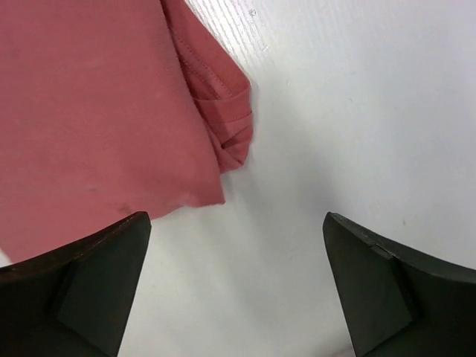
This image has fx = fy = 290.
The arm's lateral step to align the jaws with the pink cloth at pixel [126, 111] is 3 inches to the left.
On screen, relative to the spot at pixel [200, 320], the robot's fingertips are higher.
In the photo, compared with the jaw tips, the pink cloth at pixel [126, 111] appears higher.
